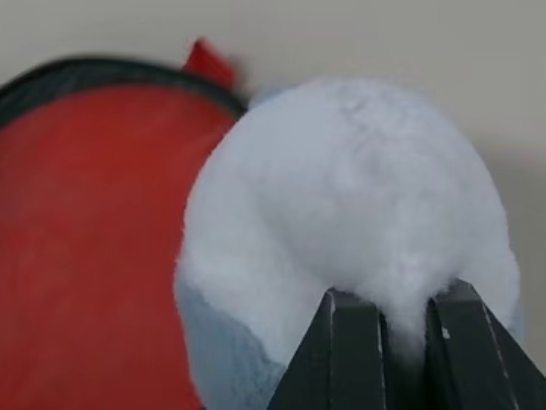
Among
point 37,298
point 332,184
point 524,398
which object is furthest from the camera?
point 37,298

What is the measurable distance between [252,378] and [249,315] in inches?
0.42

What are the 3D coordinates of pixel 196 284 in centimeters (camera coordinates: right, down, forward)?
(-1.3, 1.4, 10.7)

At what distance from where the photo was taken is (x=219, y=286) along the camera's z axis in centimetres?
10.4

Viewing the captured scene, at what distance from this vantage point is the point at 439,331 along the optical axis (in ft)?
0.240

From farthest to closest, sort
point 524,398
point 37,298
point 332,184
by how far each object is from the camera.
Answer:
point 37,298
point 332,184
point 524,398

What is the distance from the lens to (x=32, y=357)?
7.90 inches

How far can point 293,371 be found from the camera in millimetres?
72

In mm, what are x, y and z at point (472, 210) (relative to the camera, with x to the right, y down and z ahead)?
(31, 1, 92)

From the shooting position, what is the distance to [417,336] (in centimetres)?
7.9

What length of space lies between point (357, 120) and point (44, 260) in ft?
0.516

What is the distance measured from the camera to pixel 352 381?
67 mm

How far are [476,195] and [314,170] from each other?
0.026m

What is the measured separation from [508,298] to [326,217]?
34 mm

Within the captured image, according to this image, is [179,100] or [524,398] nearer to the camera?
[524,398]

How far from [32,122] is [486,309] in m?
0.212

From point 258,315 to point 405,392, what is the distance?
0.098 feet

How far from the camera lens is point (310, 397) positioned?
0.068 metres

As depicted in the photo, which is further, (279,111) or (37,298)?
(37,298)

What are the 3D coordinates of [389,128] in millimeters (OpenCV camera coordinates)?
(18, -12, 93)

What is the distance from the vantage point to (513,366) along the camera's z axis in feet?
0.222

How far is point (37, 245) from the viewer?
0.220m

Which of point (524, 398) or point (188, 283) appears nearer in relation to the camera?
point (524, 398)
